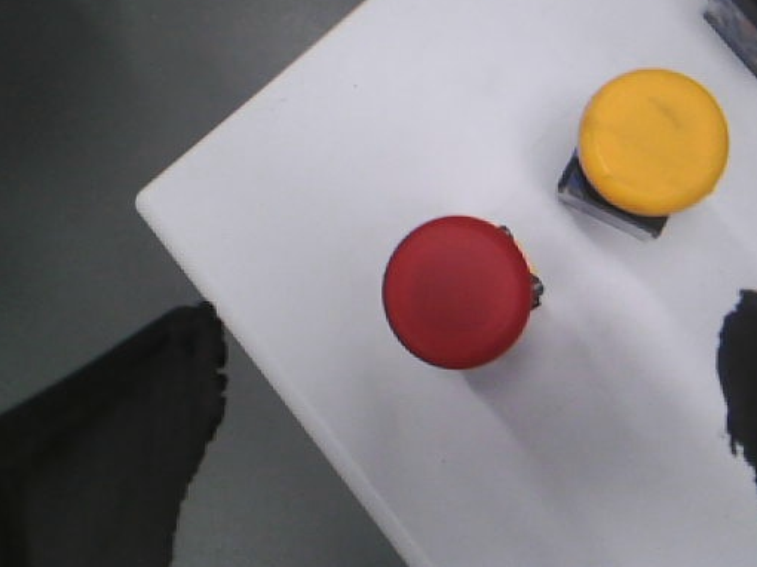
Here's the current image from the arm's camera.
Moving the red button @ (x=459, y=290) only sideways to close the gap with the yellow button @ (x=653, y=129), does it go left or right?
A. right
B. left
-> A. right
If the red button @ (x=459, y=290) is nudged a bit to the left in the camera view, does the horizontal gap between it and the yellow button @ (x=653, y=129) shrink?
A. yes
B. no
-> B. no
